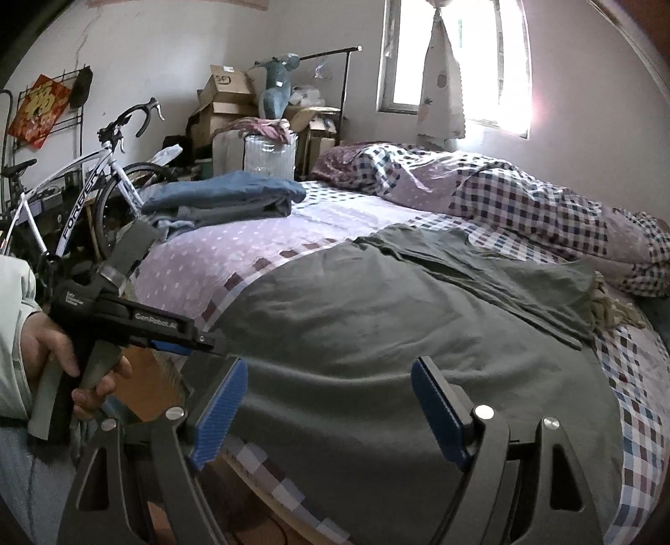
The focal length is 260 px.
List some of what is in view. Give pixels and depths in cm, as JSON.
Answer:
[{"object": "checked quilt", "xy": [523, 201], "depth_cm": 67.0}, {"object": "garment", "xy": [377, 318], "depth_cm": 25.6}]

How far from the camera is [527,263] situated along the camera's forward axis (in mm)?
410

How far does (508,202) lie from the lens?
702mm

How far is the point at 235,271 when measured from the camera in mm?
330

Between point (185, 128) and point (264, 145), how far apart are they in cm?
87.0

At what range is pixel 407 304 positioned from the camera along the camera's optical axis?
0.897 ft

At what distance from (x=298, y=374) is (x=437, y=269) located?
284 mm

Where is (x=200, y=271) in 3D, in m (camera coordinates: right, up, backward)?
(-0.188, 0.029, -0.339)

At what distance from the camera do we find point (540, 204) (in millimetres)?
631

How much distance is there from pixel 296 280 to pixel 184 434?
249mm

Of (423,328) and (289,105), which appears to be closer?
(423,328)

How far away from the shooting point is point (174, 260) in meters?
0.373

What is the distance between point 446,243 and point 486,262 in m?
0.102

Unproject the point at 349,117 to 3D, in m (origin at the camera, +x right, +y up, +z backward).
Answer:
(0.132, 1.204, -1.490)

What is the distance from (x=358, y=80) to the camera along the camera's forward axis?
4.353ft

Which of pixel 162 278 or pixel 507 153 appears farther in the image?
pixel 507 153

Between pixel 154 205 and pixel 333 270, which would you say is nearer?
pixel 333 270

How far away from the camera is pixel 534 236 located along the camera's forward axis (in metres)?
0.673
